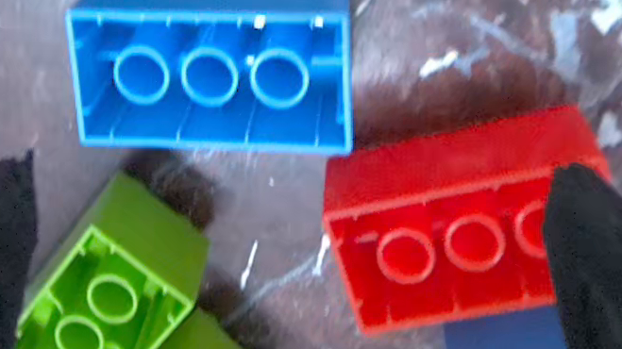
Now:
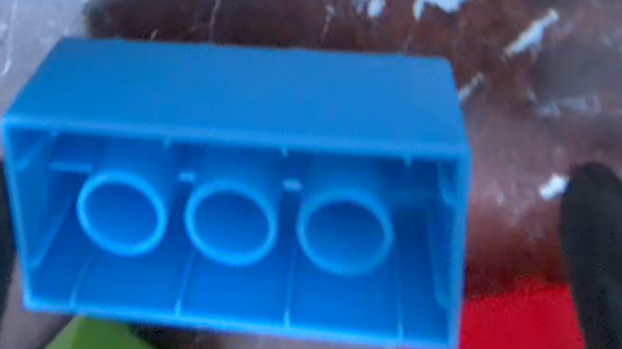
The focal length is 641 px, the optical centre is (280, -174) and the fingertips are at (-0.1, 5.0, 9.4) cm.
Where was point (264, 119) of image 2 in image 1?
[227, 4]
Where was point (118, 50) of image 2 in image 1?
out of view
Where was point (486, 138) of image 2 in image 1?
[381, 34]
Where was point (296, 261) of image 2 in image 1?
[251, 101]
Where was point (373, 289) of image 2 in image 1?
[298, 116]
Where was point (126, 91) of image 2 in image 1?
out of view
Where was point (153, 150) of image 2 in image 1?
[160, 31]
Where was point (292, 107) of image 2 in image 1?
out of view
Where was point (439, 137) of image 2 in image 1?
[334, 9]
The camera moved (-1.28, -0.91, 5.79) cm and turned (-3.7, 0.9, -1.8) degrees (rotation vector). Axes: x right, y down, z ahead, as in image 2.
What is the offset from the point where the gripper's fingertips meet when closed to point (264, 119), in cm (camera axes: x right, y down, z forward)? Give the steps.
In image 1: (227, 4)
Lens distortion: small
Corrected for the turn = (227, 4) rotated by (3.7, -0.9, 1.8) degrees = (213, -41)
Shift in y = -41 − 119 = -160 px
Pixels from centre = -41 − (-174) = 133 px
Depth = (focal length × move down − pixels from centre × move ahead) ÷ shift = (641 × (-0.91) − 133 × 5.79) ÷ (-160) = (-583.31 − 770.07) ÷ (-160) = -1353.38 ÷ (-160) = 8.5 cm
Right of the camera ≈ -0.2 cm
Down from the camera ≈ 3.6 cm
From the fingertips = (right, down, depth) − fingertips = (-0.2, 3.6, 8.5) − (-0.1, 5.0, 9.4) = (-0.1, -1.4, -0.9) cm
Would closing now pinch that exact spot? maybe
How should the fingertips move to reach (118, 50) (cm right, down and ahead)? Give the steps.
In image 1: out of view, so can't triangulate
Depth ≈ 10.2 cm
Right of the camera ≈ -2.6 cm
Down from the camera ≈ 3.3 cm
From the fingertips = (right, down, depth) − fingertips = (-2.6, 3.3, 10.2) − (-0.1, 5.0, 9.4) = (-2.5, -1.7, 0.8) cm
Would closing now pinch that exact spot? maybe
